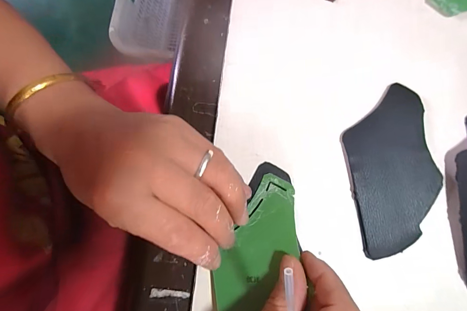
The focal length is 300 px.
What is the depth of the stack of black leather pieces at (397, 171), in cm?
23.2
